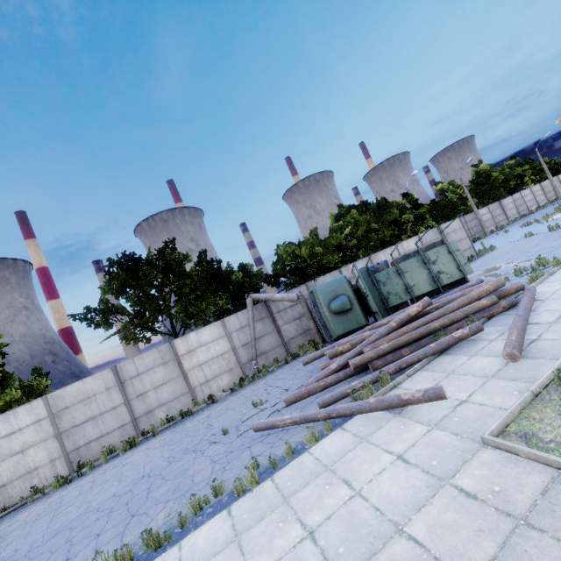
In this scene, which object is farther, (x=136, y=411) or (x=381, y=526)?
(x=136, y=411)

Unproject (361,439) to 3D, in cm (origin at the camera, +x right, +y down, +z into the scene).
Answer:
(176, 346, 611)

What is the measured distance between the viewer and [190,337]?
1555cm

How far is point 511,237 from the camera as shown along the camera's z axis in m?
26.5

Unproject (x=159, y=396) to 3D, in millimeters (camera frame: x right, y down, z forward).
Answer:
(-6242, 5972, 14422)

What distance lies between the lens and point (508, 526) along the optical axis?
329cm

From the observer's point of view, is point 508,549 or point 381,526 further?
point 381,526

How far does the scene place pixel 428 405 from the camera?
20.6 feet

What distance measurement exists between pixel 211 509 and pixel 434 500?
4484mm

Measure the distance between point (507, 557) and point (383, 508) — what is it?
61.9 inches

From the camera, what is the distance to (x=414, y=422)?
5895 mm

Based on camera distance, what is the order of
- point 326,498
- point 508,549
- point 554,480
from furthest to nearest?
point 326,498, point 554,480, point 508,549

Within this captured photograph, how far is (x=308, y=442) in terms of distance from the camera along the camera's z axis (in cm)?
668

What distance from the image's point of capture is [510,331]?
7301 mm

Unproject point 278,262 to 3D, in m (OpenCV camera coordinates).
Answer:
(-0.17, -1.41, 22.08)

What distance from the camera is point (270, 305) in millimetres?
17141

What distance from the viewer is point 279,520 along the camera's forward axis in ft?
16.0

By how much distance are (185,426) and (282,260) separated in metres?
12.4

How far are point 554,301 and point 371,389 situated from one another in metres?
6.59

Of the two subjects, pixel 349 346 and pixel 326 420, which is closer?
pixel 326 420

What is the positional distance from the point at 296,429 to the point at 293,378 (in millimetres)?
4781

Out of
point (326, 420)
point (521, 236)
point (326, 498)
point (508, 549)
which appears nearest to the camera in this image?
point (508, 549)

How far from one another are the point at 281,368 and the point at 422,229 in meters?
19.2
